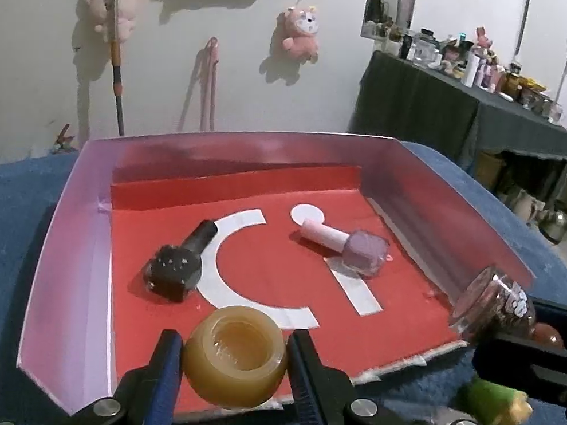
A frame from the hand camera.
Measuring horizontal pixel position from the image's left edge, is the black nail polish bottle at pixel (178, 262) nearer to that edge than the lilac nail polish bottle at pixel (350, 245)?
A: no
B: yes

B

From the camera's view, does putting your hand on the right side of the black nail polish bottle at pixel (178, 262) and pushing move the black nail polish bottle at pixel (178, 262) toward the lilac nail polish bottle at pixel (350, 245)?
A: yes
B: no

B

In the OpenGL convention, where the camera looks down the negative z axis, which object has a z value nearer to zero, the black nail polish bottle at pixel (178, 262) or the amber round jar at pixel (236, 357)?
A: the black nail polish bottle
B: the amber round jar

B

